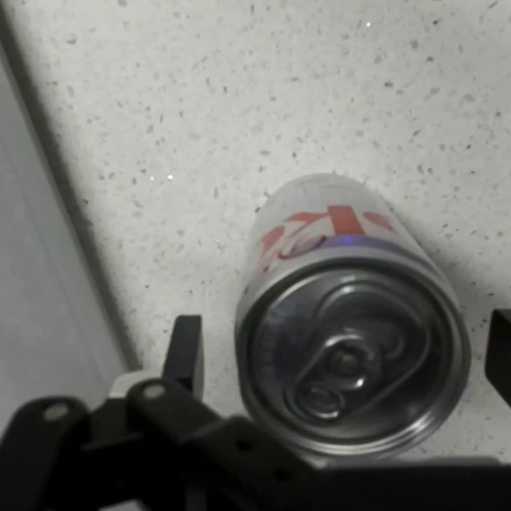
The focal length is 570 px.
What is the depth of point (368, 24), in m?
0.201
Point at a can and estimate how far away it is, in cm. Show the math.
Location: (350, 327)
Opposite edges: (236, 321), (458, 310)
Span in pixels = sqrt((458 - 236)^2 + (321 - 310)^2) = 222 px
Physical span ≈ 5.3 cm
Depth = focal length * physical span / span in pixels = 570 * 5.3 / 222 = 13.6 cm
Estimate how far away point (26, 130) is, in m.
0.204
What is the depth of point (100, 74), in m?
0.213
